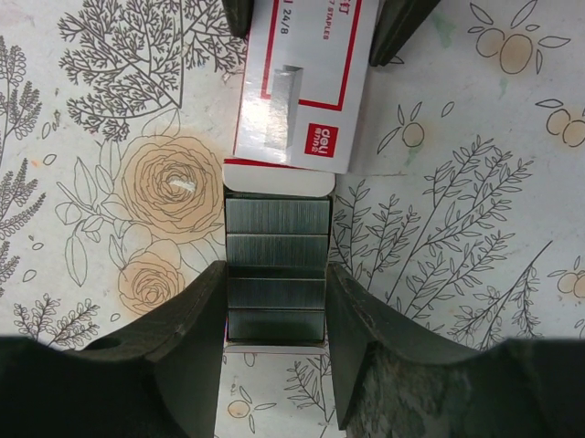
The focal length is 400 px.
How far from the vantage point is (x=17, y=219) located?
145mm

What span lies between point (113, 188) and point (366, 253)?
3.86 inches

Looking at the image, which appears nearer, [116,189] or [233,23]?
[233,23]

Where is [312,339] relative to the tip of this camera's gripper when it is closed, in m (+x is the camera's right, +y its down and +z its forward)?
(0.013, 0.026, 0.002)

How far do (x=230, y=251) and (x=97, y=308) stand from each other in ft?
0.204

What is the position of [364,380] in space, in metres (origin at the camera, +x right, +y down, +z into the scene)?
(0.013, 0.030, 0.074)

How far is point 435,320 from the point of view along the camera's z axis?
0.525 ft

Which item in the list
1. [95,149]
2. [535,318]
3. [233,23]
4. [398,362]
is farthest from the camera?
[535,318]

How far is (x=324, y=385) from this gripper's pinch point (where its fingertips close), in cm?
5.6

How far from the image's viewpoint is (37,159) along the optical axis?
14.0cm

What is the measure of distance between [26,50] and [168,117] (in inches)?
2.07

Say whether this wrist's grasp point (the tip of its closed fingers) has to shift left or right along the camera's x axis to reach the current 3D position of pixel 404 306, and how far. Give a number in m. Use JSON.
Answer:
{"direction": "right", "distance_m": 0.050}

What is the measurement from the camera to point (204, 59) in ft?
0.441

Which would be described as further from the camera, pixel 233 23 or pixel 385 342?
pixel 233 23

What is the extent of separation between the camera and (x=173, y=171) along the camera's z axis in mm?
143

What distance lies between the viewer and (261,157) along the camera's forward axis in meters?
0.131

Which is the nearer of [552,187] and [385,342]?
[385,342]

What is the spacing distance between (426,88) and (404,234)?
5.3 cm

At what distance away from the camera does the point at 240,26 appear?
120 millimetres

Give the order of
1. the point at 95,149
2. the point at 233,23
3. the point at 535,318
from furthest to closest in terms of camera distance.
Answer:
the point at 535,318
the point at 95,149
the point at 233,23

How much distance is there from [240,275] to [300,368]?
0.167 ft

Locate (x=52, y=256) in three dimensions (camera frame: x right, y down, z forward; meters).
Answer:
(-0.093, 0.015, 0.149)

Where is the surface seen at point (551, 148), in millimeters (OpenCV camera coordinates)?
(94, -26, 145)

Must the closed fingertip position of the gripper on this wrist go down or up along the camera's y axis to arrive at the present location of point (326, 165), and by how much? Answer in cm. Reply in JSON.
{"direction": "up", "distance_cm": 3.8}

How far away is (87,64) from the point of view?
5.25 inches

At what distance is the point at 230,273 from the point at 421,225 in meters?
0.074

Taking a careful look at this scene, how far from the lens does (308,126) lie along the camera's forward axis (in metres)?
0.129
